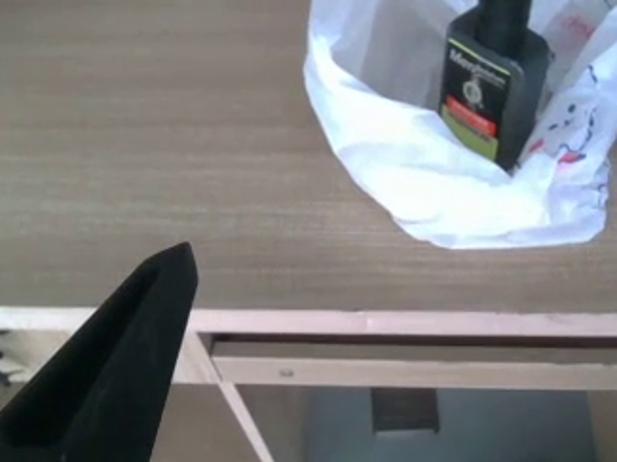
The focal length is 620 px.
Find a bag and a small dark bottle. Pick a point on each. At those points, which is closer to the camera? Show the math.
Bag: at (384, 2), depth: about 48.4 cm
Small dark bottle: at (498, 56), depth: about 37.2 cm
Comparison: 37.2 < 48.4
Answer: small dark bottle
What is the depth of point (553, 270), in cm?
40.8
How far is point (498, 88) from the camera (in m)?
0.388
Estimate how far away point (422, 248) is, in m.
0.416
